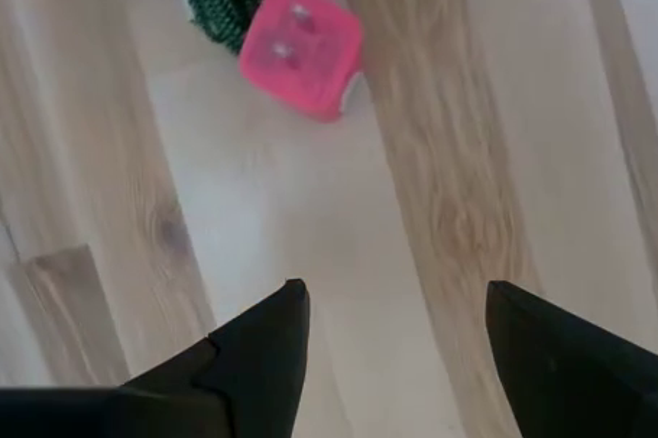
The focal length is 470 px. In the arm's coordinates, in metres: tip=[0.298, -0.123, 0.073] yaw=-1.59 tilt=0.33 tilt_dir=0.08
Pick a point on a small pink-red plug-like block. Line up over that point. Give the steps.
Small pink-red plug-like block: pixel (302, 44)
Where the gripper would land: (391, 263)
Offset right in the image: about -0.029 m
Offset up in the image: about 0.073 m
Image right, in the arm's axes = (cos(yaw), sin(yaw)) = (cos(-1.59), sin(-1.59)) = (-0.019, -1.000)
Image up, in the arm's axes = (-sin(yaw), cos(yaw)) = (1.000, -0.019)
Move = offset right * image right + offset up * image up = -0.029 * (-0.019, -1.000) + 0.073 * (1.000, -0.019) = (0.074, 0.028) m
Goal = tip + move = (0.298, -0.123) + (0.074, 0.028) = (0.372, -0.095) m
Length of the move = sqrt(0.074^2 + 0.028^2) = 0.079 m
Lined up to begin with (within 0.02 m)? 0.079 >= 0.02, so no
